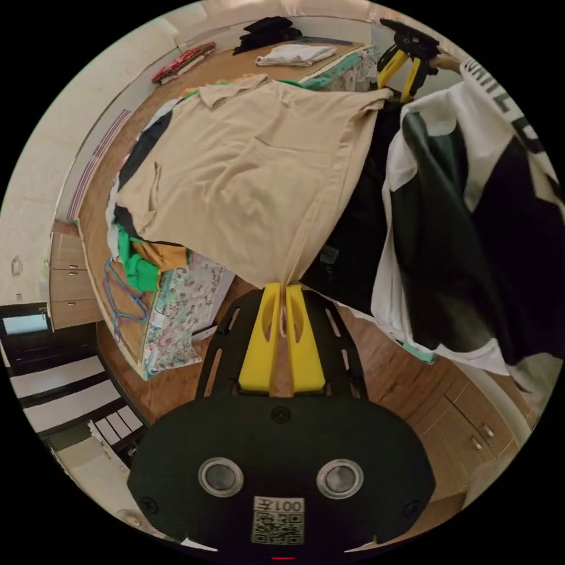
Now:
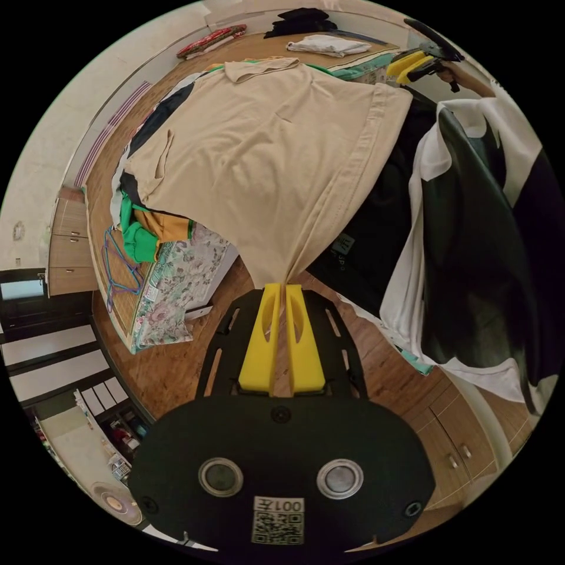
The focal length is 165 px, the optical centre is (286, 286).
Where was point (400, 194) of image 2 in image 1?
[374, 202]
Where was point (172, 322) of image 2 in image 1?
[180, 346]
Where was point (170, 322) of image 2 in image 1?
[178, 345]
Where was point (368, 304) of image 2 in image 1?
[361, 306]
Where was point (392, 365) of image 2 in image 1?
[401, 360]
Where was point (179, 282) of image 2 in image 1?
[183, 306]
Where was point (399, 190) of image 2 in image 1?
[373, 199]
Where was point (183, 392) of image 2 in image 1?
hidden
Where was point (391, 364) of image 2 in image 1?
[399, 359]
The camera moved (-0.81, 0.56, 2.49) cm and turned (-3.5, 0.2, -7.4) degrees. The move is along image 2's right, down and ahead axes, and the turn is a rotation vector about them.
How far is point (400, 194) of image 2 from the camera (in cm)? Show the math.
Same point in image 1: (374, 202)
Lens distortion: too large to triangulate
Depth ≈ 15.4 cm
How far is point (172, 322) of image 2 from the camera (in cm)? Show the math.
Same point in image 1: (180, 346)
Lens distortion: too large to triangulate
Depth ≈ 63.4 cm
